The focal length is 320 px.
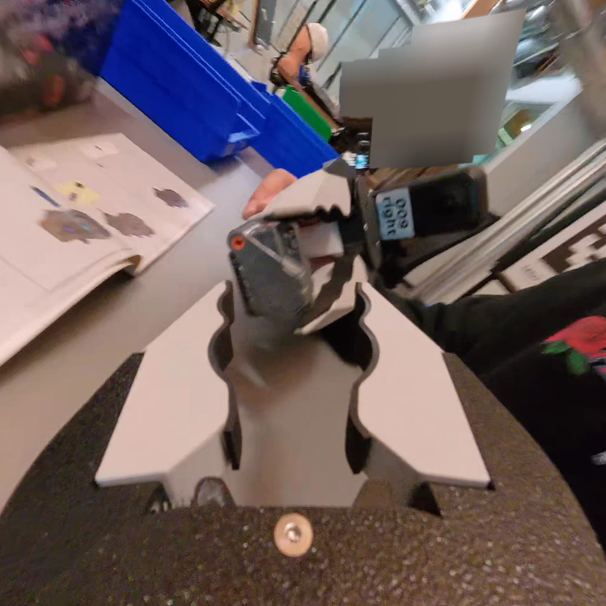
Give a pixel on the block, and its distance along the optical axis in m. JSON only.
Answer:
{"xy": [270, 279], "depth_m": 0.157}

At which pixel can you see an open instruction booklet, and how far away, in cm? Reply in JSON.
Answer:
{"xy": [41, 226], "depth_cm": 17.2}

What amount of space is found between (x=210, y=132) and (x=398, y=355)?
0.47 metres

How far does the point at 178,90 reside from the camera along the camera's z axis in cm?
42.8

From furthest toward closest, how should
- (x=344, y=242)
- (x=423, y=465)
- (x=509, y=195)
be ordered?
1. (x=509, y=195)
2. (x=344, y=242)
3. (x=423, y=465)

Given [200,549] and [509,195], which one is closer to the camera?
[200,549]

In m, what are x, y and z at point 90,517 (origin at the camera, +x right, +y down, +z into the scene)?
(-0.037, 0.038, 0.053)

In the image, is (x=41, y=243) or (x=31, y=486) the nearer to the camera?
(x=31, y=486)

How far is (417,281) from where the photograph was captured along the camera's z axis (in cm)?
411.9

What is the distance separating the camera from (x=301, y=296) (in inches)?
6.25

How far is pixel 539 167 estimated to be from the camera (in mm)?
3570

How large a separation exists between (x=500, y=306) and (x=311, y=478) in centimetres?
31.2

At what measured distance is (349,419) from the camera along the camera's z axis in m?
0.08

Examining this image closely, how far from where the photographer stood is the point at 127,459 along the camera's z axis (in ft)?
0.20

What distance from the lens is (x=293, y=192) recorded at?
0.16 m

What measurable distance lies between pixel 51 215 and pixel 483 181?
0.899ft

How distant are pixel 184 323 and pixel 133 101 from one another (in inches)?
19.13

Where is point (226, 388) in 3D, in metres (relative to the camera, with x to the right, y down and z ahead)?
(-0.020, 0.022, 0.080)

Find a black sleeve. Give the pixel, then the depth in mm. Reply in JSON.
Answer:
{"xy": [531, 348], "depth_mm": 329}

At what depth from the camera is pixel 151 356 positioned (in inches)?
3.54
